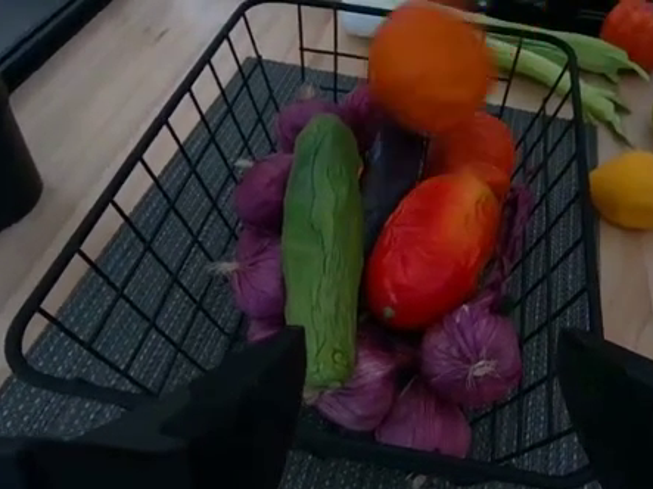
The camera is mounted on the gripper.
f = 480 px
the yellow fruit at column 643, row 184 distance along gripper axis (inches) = 10
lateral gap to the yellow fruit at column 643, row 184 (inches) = right: 7
